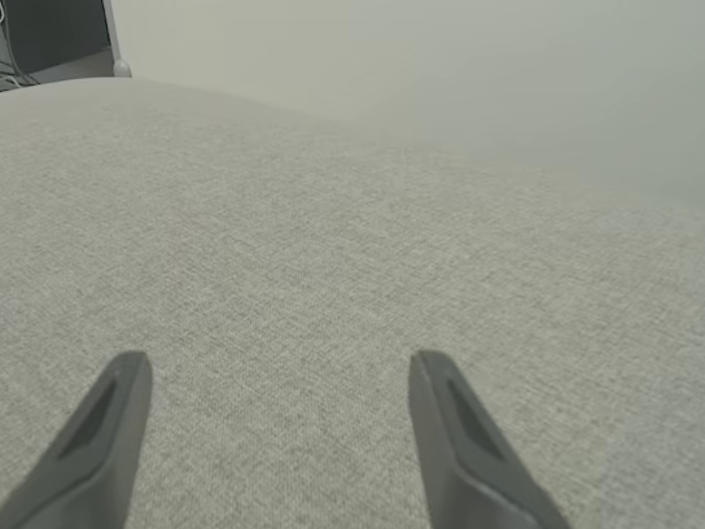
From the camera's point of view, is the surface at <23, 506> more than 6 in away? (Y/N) N.
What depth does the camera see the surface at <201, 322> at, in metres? 0.193 m.
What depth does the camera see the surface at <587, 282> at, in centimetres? 22.3 cm.
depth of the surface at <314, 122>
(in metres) 0.413 m.
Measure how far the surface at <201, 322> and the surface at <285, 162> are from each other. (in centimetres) 14.7 cm.
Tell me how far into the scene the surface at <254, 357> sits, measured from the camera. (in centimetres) 17.9 cm.
